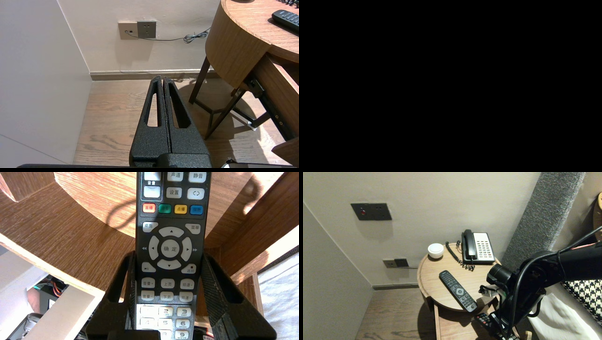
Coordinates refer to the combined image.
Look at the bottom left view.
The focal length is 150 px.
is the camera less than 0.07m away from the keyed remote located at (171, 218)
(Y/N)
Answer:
N
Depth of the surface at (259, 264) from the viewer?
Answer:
It's about 12.7cm away.
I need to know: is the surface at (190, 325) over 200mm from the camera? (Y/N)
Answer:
N
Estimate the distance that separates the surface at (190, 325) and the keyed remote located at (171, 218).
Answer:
Roughly 8.1cm in a straight line.
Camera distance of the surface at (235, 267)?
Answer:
I'd say 14.6cm.
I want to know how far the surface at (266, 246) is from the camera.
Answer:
Roughly 11.6cm.
